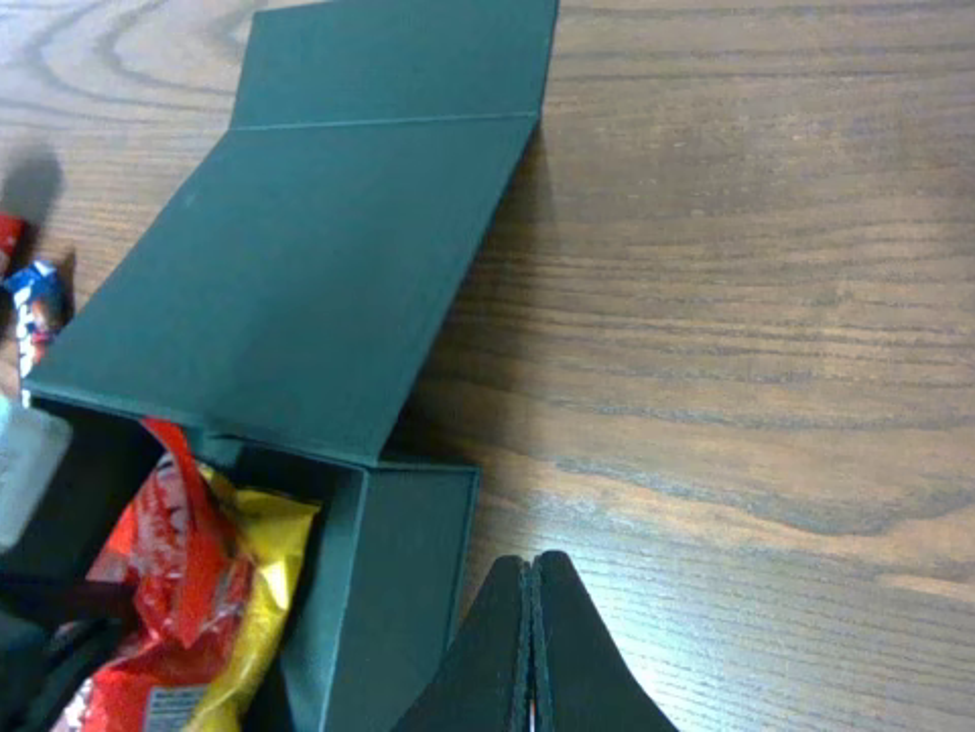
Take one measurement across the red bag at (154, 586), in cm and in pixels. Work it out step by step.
Physical size ≈ 6.5 cm
Edges: (94, 567), (241, 615)
Size in the image = √((241 − 94)² + (615 − 567)²) = 155 px
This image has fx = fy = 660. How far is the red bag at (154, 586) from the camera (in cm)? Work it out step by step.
Depth = focal length × physical size ÷ size in the image = 660 × 6.5 ÷ 155 = 27.7 cm
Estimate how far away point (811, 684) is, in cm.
23.1
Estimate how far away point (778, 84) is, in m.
0.267
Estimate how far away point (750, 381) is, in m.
0.255
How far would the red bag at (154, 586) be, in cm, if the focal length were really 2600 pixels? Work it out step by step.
Depth = focal length × physical size ÷ size in the image = 2600 × 6.5 ÷ 155 = 109.0 cm
